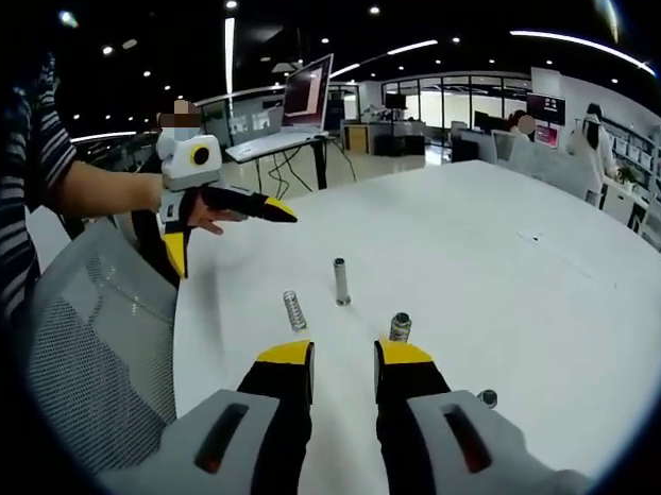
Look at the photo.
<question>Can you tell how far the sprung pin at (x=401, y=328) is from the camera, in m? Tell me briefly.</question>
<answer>Approximately 0.150 metres.</answer>
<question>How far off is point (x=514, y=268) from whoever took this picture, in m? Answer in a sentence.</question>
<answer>That's 0.246 metres.</answer>
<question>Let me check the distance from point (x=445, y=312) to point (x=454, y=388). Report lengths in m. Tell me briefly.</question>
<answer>0.089 metres or so.</answer>
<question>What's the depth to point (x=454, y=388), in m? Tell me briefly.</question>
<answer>About 0.141 metres from the camera.</answer>
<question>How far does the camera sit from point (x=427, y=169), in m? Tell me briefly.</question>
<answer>Close to 0.722 metres.</answer>
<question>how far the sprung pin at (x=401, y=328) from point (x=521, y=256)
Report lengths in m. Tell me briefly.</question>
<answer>approx 0.280 metres</answer>
